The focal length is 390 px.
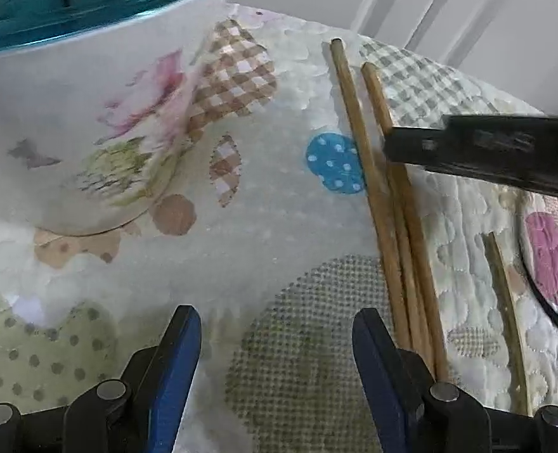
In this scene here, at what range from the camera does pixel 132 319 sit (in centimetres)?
14.8

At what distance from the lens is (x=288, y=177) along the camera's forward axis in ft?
0.658

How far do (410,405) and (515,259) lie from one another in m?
0.194

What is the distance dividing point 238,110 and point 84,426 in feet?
0.602

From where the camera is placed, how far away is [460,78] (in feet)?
0.975

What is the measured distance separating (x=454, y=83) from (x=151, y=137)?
26.7cm

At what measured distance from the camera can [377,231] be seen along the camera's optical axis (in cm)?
19.8

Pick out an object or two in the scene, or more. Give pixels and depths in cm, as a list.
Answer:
- quilted cloth (216, 268): 16.8 cm
- single chopstick (508, 311): 19.8 cm
- floral utensil holder (77, 115): 8.8 cm

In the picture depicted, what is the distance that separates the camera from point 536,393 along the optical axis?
6.98 inches

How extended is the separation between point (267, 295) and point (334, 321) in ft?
0.107

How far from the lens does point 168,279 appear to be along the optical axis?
16.0 centimetres

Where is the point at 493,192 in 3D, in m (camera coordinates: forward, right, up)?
(0.242, 0.149, 0.023)

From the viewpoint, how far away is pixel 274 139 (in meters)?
0.210

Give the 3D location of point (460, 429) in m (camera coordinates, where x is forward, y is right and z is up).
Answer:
(0.062, 0.035, -0.039)

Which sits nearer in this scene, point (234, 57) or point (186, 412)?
point (186, 412)

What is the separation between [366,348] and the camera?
98 mm

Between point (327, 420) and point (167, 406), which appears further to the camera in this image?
point (327, 420)
